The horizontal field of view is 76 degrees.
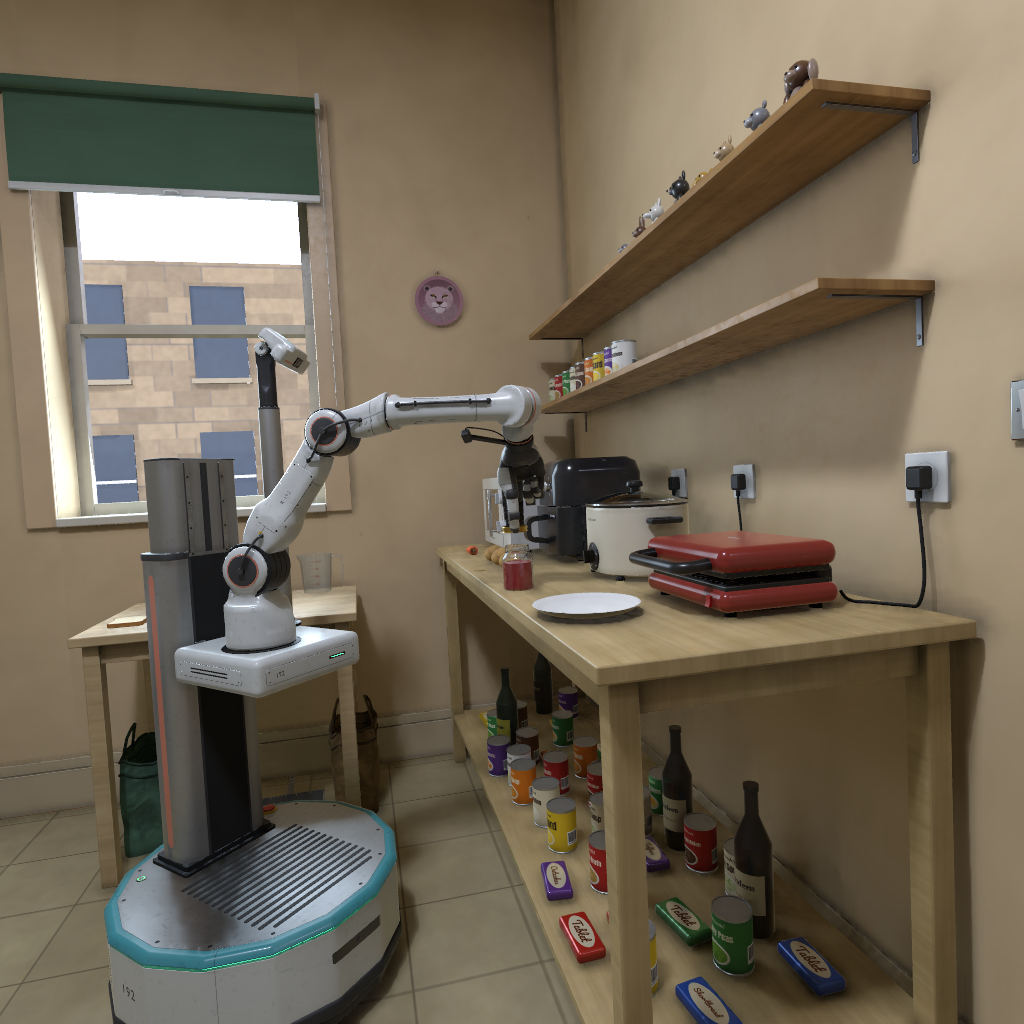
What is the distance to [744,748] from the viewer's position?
5.526ft

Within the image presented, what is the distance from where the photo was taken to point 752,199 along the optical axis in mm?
1385

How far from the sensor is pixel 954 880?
109.0 cm

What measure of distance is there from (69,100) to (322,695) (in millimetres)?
2385

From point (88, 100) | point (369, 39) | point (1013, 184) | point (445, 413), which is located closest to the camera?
point (1013, 184)

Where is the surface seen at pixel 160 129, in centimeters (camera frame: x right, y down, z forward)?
(-129.8, -141.3, 240.3)

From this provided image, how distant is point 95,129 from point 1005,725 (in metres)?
3.142

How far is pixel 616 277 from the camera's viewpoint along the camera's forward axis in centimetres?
187.7

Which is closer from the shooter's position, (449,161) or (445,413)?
(445,413)

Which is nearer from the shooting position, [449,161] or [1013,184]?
[1013,184]

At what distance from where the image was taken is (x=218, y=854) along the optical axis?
5.145 ft

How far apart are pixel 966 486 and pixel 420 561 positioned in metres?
2.021

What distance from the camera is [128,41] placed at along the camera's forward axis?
239.6 cm

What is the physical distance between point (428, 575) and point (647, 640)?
1.821 meters

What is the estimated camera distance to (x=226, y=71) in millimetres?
2475

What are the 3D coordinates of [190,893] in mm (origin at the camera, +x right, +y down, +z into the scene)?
(-708, 840, 1432)

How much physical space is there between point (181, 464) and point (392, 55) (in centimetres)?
206.2

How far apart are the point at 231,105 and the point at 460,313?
3.718 ft

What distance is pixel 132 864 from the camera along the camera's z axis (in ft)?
6.660

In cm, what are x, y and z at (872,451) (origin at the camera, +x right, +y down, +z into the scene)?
(66.8, -11.2, 120.6)

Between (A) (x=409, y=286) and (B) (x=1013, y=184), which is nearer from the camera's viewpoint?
(B) (x=1013, y=184)

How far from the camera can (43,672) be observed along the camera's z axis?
239.9cm

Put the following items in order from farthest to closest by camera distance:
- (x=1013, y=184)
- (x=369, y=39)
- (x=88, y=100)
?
(x=369, y=39)
(x=88, y=100)
(x=1013, y=184)
